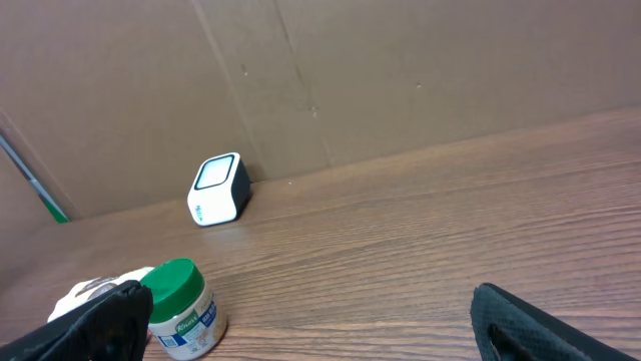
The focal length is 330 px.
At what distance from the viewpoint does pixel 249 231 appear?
530 millimetres

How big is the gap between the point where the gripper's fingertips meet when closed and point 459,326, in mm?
231

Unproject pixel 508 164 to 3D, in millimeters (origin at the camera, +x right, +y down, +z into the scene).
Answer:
(273, -20, 462)

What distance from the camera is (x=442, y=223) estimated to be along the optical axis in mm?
396

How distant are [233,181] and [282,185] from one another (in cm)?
10.6

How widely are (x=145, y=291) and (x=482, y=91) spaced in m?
0.575

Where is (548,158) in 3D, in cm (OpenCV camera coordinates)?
(31.8, -2.8, 44.3)

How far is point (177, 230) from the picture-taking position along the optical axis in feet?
2.046

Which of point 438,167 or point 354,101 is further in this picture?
point 354,101

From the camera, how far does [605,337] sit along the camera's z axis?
0.754ft

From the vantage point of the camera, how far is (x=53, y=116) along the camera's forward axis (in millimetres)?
772

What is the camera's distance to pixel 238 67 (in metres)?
0.601

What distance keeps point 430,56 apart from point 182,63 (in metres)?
0.454

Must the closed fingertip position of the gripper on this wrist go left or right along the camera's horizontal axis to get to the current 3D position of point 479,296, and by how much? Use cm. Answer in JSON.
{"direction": "right", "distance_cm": 4.6}

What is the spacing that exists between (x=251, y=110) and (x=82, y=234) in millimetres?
531

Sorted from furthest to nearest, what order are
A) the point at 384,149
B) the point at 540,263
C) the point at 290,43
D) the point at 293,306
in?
the point at 384,149 > the point at 290,43 > the point at 293,306 > the point at 540,263

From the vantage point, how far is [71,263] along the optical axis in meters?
0.644

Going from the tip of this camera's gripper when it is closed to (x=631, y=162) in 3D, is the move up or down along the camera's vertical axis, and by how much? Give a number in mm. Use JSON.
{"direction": "up", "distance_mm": 54}

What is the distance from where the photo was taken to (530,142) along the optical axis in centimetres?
49.6

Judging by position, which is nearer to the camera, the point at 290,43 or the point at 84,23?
the point at 290,43

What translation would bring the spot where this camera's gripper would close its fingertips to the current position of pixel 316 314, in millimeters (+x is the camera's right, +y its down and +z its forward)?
(0, 103, 237)

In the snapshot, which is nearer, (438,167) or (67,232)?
(438,167)

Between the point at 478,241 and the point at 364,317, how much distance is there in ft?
0.494

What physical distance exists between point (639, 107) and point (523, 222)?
1.080 ft

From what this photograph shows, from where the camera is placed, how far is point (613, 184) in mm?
361

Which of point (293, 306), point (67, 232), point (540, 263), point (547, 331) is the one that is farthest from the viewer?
point (67, 232)

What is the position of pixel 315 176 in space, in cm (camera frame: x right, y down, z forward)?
(-0.3, -0.4, 63.5)
